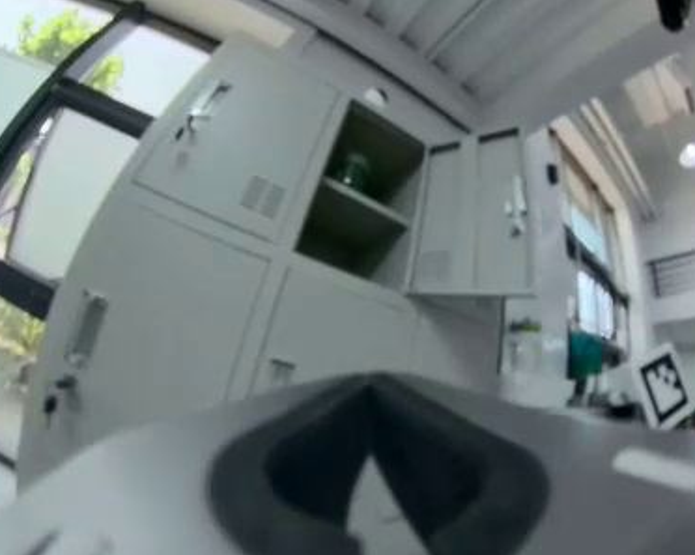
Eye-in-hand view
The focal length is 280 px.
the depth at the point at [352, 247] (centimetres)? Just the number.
91.9
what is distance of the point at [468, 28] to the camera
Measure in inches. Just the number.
42.6
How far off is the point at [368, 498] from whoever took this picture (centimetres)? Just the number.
47.3
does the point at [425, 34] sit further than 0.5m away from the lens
yep
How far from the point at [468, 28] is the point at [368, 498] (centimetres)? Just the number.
194.6
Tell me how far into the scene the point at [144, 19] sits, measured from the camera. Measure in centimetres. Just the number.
100.8
